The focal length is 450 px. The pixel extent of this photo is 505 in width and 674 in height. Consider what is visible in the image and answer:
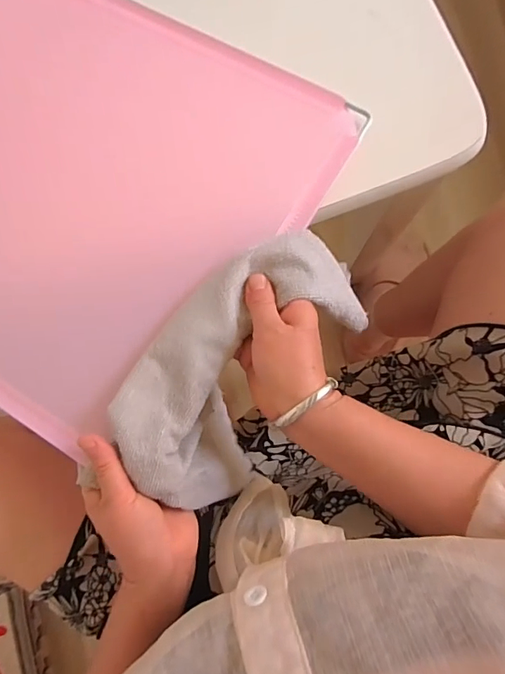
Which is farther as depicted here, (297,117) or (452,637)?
(297,117)

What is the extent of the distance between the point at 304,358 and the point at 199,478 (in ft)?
0.371

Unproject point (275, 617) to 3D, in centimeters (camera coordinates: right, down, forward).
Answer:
(0.9, 12.2, 18.7)

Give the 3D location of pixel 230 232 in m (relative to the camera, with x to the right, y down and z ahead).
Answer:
(-0.025, -0.103, 0.462)

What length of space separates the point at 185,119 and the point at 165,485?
0.334 meters

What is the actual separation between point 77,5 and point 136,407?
0.356 m

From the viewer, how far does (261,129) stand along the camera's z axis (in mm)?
419

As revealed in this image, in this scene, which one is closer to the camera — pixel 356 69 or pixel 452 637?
pixel 452 637

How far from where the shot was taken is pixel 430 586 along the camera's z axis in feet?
0.698

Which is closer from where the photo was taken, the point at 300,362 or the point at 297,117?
the point at 300,362

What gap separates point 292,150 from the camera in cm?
41.3

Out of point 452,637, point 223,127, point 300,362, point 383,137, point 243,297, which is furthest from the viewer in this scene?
point 223,127

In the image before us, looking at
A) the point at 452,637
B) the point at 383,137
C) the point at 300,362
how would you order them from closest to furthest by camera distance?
the point at 452,637
the point at 300,362
the point at 383,137

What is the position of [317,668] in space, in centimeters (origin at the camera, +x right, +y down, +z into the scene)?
(2.5, 13.2, 17.1)

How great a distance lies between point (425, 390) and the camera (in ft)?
1.373

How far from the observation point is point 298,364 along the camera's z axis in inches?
11.78

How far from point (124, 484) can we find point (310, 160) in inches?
12.11

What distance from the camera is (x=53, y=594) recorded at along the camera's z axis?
1.208 feet

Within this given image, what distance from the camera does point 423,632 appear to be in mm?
191

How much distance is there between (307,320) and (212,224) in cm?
20.0

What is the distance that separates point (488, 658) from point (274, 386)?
17.9 centimetres

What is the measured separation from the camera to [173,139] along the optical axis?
0.442 meters

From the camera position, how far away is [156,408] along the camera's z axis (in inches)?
12.06
